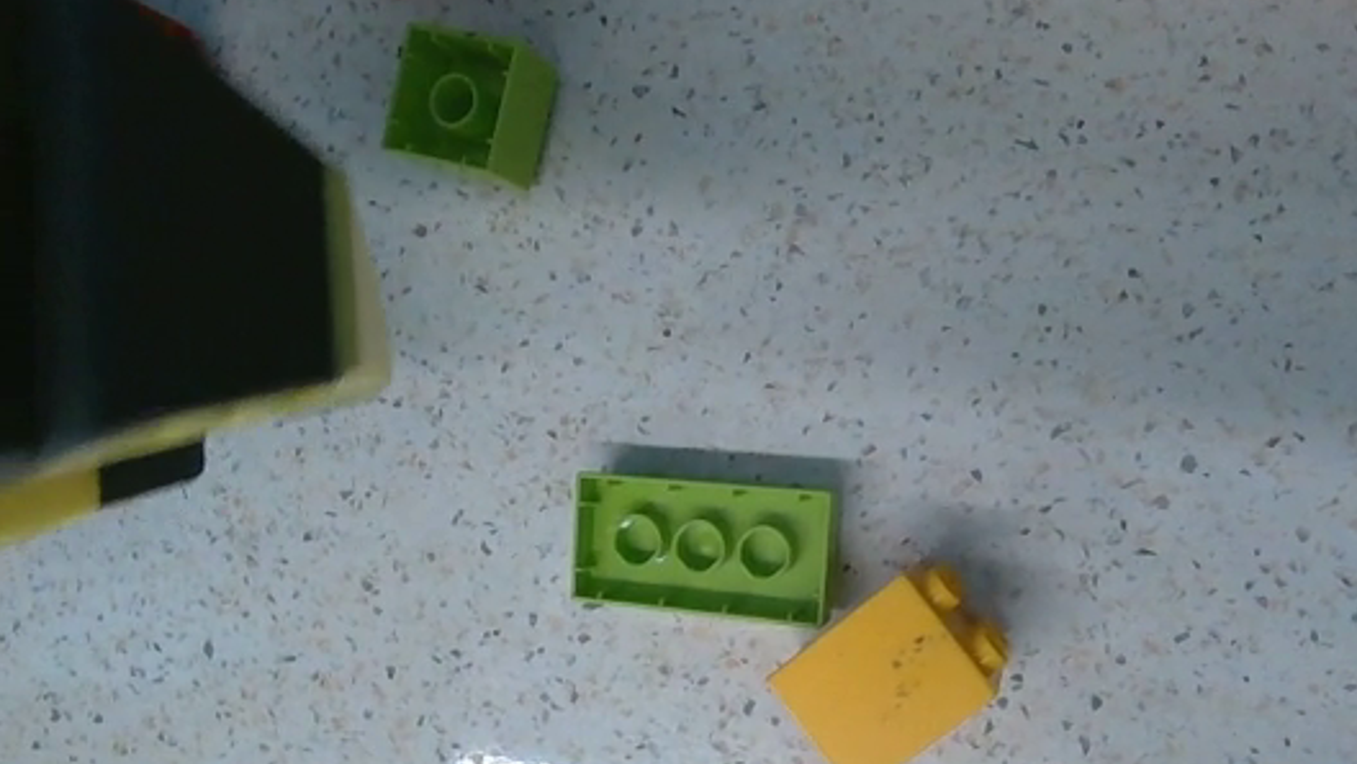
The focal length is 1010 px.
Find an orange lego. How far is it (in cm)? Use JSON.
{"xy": [885, 682], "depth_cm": 20.9}
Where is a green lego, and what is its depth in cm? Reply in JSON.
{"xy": [702, 546], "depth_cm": 24.3}
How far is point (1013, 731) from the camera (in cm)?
23.4
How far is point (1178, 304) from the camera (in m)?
0.222
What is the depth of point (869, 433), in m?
0.240
